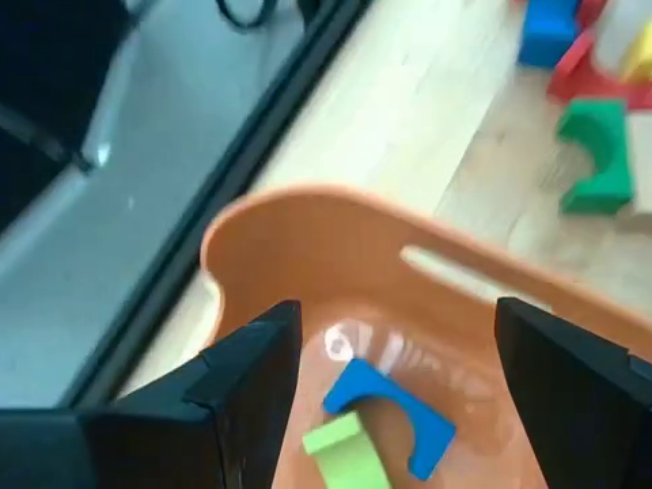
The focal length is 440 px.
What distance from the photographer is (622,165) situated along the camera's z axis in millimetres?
227

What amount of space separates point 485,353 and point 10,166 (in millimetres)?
1320

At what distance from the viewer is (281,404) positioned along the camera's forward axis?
0.09 meters

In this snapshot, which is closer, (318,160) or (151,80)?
(318,160)

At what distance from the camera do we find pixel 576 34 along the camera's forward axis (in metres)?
0.26

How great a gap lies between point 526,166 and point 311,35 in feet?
0.54

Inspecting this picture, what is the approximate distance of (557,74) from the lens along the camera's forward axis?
26.0 centimetres

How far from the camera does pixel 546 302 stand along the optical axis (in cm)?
14.2

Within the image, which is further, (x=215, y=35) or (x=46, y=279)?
(x=215, y=35)

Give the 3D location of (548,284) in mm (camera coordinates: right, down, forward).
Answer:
(70, 13, 133)

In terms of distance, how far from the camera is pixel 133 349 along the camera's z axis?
0.26 m

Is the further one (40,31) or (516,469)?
(40,31)

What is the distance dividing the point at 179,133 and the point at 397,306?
1.20 meters

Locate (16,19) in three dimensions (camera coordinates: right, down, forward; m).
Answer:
(-0.732, -0.535, 1.102)

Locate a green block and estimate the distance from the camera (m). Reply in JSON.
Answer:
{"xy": [344, 448], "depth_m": 0.213}

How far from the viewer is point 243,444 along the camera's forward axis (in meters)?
0.07

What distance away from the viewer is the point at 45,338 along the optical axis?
1.17m

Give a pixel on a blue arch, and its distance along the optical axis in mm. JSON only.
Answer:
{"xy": [397, 393], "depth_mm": 209}

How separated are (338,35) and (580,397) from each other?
0.955 ft
